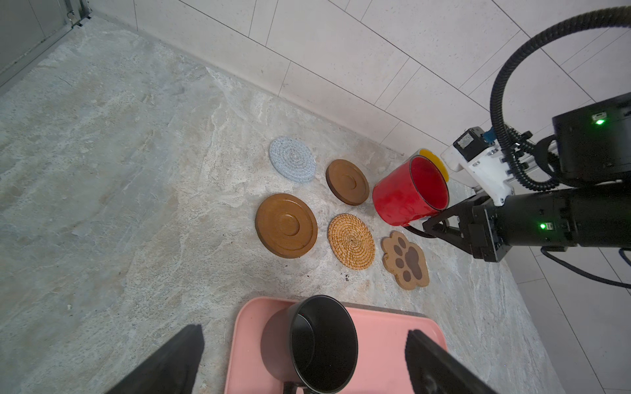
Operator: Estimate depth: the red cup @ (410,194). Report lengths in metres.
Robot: 0.332 metres
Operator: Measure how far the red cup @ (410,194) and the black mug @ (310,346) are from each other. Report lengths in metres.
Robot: 0.250 metres
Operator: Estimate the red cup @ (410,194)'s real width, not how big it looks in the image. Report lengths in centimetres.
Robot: 8.2 centimetres
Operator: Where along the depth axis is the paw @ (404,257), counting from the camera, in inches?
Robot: 18.5 inches
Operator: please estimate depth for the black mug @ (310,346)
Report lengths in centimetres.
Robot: 30.6 centimetres
